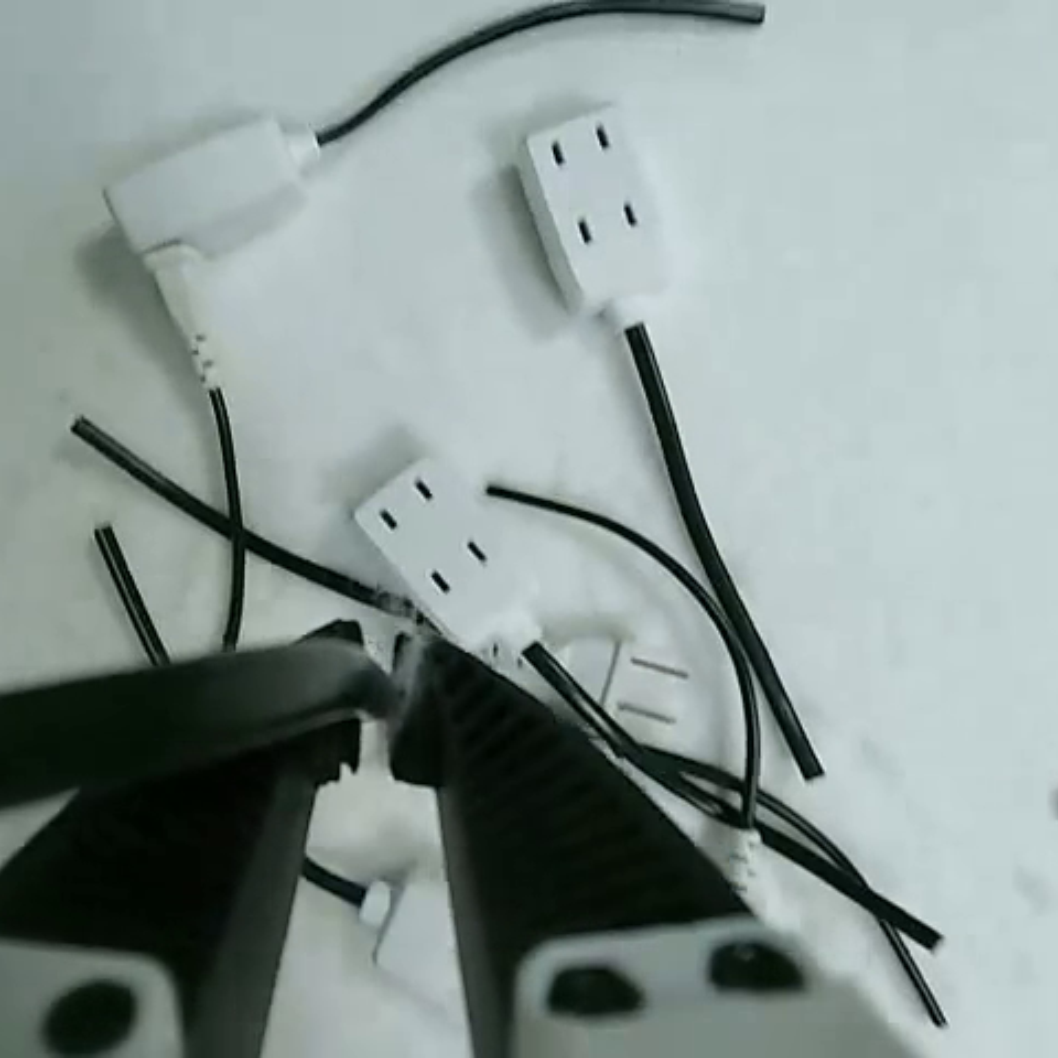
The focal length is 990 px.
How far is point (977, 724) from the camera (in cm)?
26.1
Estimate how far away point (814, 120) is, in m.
0.270
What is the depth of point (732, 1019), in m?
0.070
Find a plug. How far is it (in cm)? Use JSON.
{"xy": [580, 170], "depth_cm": 25.5}
